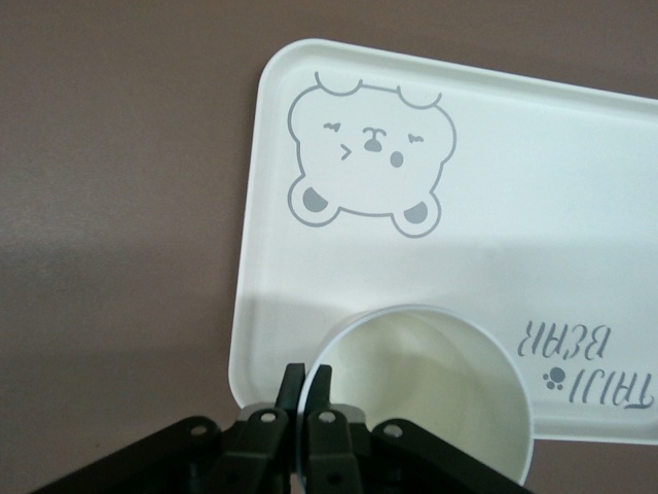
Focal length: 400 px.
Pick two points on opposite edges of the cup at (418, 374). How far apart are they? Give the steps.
True size ≈ 8.1 cm
Opposite edges: (324, 344), (530, 411)
Apparent size = √((530 - 324)² + (411 - 344)²) = 217 px
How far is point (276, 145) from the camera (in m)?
0.230
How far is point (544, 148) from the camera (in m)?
0.254
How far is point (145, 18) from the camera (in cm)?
22.3
